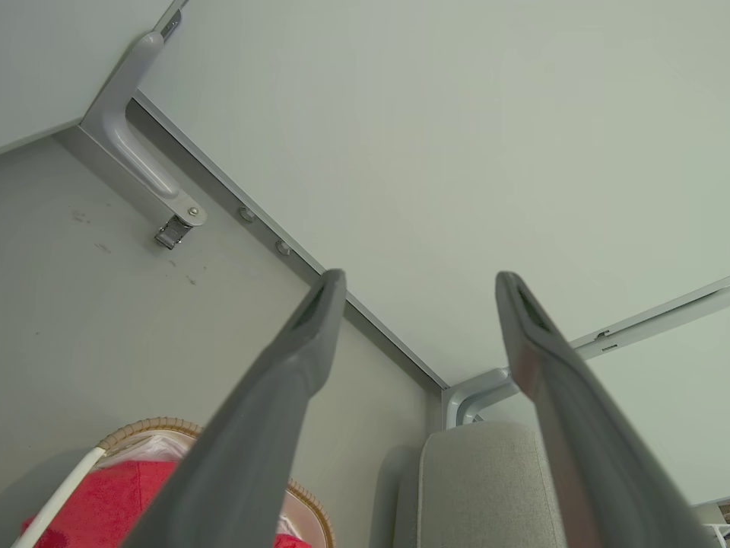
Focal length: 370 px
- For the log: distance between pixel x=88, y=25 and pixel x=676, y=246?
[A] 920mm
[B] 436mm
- [A]
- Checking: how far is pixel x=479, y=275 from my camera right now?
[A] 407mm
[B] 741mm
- [B]
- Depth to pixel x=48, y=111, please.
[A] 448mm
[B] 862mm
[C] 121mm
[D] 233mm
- [A]
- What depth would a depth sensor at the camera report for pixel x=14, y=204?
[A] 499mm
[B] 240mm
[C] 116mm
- [A]
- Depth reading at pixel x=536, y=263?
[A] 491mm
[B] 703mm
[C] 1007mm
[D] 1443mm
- [B]
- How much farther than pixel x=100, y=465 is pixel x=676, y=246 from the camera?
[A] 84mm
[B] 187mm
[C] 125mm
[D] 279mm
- [D]
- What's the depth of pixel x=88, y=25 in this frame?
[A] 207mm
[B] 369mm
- [B]
